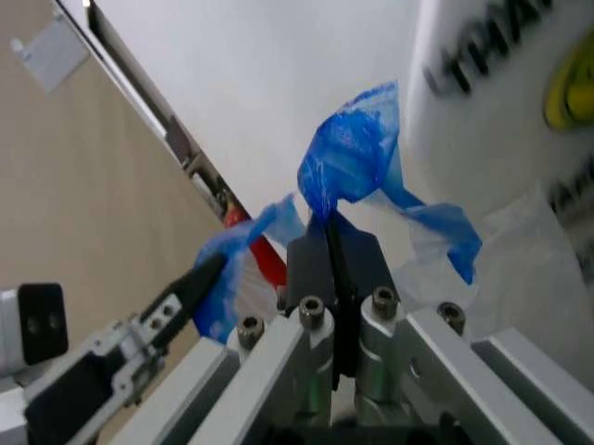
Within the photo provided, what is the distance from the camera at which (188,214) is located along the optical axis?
2.007 meters

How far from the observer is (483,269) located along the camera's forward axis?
0.326m

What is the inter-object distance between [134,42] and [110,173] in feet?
4.161

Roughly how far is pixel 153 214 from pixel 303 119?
164.4 centimetres

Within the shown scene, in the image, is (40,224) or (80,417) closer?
(80,417)

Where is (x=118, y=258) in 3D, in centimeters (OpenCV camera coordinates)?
(-104.8, 15.0, 179.0)

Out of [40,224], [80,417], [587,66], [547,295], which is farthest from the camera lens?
[40,224]

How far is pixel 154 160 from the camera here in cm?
192.6

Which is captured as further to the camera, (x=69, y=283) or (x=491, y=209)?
(x=69, y=283)

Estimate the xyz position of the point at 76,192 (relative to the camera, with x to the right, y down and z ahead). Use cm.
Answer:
(-125.1, -14.0, 172.0)

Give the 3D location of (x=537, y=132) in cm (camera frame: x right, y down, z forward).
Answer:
(22.2, -6.3, 27.1)

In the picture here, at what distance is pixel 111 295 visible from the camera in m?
1.758

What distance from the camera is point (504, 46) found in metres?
0.252

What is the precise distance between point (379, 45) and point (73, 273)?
75.31 inches

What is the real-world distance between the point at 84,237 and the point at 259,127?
1.587m

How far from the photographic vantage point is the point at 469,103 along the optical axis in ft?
0.889

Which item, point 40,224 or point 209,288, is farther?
point 40,224

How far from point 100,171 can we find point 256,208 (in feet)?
4.649

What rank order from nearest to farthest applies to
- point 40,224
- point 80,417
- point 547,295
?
point 80,417 → point 547,295 → point 40,224

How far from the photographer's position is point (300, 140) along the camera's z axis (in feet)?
1.870

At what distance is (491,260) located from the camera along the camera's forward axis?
0.320 m

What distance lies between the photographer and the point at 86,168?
1.751 metres
